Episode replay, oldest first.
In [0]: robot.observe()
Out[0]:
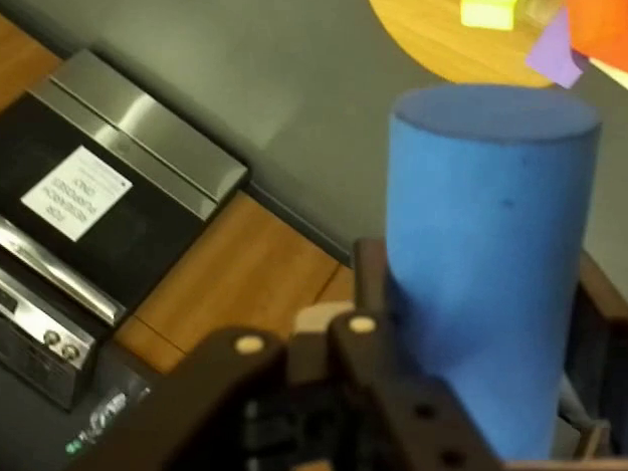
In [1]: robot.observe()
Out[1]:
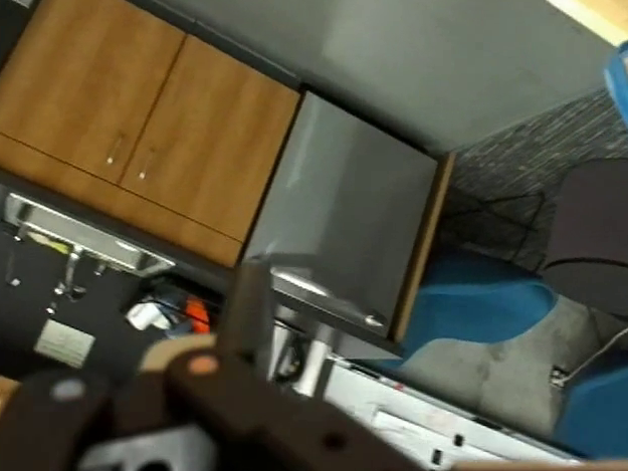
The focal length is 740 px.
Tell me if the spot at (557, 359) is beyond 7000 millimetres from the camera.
nope
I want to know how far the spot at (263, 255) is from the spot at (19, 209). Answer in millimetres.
845
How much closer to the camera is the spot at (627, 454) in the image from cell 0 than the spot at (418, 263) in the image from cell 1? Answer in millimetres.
2609
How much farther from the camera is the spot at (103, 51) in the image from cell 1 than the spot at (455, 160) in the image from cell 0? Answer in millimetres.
2420
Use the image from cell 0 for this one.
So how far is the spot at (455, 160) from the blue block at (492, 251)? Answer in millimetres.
18
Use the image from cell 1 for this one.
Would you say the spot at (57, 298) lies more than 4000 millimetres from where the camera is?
nope
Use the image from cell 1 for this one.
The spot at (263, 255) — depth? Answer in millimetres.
2583
